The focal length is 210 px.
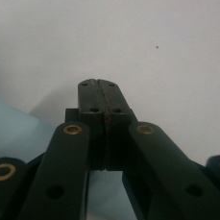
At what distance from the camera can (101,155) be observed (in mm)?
80

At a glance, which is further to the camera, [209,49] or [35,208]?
[209,49]

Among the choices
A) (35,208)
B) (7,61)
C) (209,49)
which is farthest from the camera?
(209,49)

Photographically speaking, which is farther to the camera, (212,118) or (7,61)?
(212,118)

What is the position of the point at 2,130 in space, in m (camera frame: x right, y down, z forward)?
(-0.043, 0.009, 0.079)

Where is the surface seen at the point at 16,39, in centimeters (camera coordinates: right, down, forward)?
(-5.3, -4.0, 11.3)

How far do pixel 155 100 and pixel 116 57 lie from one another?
3.7cm

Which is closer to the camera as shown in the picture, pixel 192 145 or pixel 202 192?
pixel 202 192

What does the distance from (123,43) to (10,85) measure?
74 mm

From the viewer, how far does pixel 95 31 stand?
5.14 inches

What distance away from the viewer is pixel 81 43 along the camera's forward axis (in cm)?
12.6

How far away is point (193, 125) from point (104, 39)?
3.14 inches

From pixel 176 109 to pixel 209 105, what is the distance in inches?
1.02

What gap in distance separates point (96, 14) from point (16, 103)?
7.6 centimetres

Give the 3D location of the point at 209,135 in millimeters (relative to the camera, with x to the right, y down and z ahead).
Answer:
(64, 17, 145)

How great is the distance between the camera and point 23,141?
0.265ft

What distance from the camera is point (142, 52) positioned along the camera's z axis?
0.456 ft

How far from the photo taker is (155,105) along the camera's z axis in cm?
13.5

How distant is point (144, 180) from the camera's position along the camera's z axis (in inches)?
2.63

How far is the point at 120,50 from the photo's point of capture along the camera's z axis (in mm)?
134

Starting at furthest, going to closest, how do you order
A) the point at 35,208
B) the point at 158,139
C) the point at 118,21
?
the point at 118,21
the point at 158,139
the point at 35,208

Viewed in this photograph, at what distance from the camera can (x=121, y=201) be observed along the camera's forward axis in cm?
9.3

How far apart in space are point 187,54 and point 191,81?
1.9 centimetres
